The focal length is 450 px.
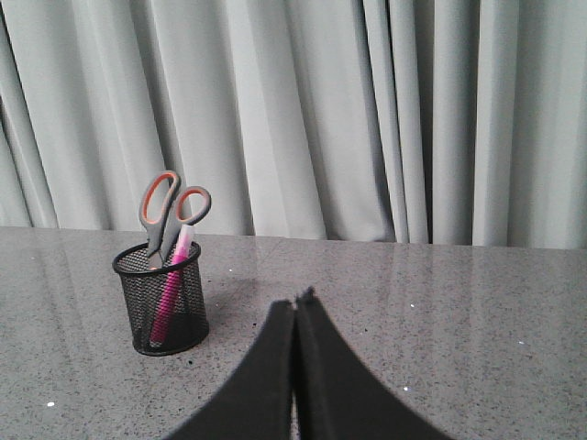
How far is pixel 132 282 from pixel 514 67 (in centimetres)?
56.7

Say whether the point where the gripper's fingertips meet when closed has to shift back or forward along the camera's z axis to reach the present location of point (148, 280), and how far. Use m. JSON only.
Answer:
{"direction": "forward", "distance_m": 0.327}

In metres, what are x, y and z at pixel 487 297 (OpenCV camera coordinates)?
(0.223, 0.102, 0.530)

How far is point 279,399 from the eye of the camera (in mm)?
70

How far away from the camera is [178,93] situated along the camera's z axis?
0.736 meters

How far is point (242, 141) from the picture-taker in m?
0.753

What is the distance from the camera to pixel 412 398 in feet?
1.246

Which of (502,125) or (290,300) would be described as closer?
(290,300)

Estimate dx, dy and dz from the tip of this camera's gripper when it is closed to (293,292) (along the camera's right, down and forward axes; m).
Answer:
(-0.005, 0.075, 0.462)

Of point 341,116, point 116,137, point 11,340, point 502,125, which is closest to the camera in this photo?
point 11,340

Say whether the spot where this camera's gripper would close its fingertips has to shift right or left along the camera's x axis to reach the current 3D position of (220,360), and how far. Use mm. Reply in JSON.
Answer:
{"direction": "left", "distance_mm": 77}

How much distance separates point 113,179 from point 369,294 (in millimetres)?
567

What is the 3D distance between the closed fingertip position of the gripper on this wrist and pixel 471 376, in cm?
34.2

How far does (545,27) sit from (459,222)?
295 millimetres

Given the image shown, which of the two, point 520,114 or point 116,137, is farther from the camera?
point 116,137

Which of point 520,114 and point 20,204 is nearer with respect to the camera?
point 520,114

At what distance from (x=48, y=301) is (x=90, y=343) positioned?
15.5cm

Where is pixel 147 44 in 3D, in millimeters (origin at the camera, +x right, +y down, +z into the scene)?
(-251, -279, 759)

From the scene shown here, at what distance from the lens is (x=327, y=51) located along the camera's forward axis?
695mm

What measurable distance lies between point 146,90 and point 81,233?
1.032 ft

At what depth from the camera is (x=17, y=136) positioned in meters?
0.863

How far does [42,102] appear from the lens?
32.23 inches

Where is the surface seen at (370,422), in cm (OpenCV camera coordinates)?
(1.0, 2.9, 6.3)

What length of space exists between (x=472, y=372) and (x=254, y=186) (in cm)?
47.0

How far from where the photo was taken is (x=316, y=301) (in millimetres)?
108

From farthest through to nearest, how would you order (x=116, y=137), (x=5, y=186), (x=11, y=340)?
(x=5, y=186)
(x=116, y=137)
(x=11, y=340)

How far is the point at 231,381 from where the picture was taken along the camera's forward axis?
0.250 ft
